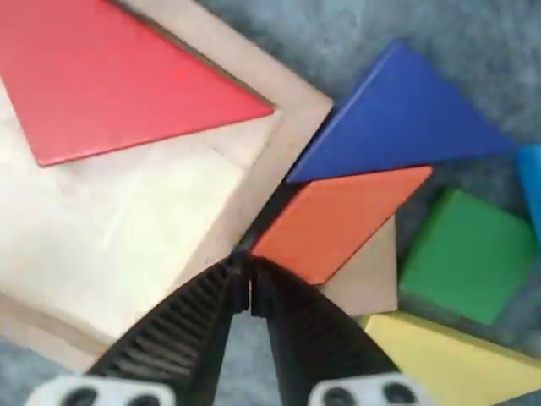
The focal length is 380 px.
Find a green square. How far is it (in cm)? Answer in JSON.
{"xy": [465, 254], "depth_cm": 11.6}
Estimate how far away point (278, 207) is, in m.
0.12
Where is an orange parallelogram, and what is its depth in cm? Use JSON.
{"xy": [338, 220], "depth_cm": 11.2}
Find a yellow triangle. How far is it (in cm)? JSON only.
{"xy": [448, 359], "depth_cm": 12.2}
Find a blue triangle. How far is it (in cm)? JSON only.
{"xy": [397, 114], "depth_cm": 10.0}
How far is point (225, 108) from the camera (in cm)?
10.1
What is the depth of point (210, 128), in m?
0.10
